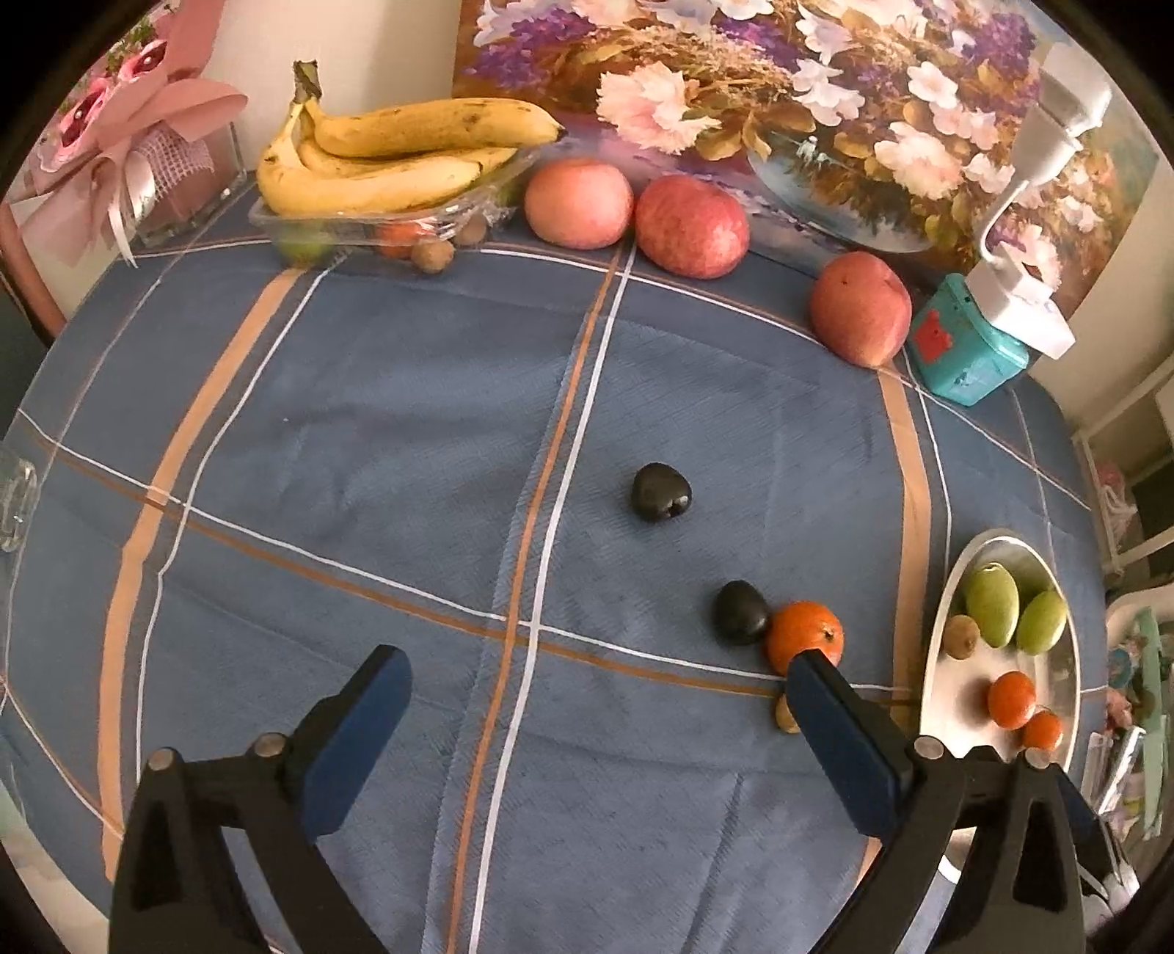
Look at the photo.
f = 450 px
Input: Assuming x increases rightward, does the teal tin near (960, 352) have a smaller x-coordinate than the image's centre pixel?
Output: No
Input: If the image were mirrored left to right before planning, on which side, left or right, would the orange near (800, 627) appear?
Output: Left
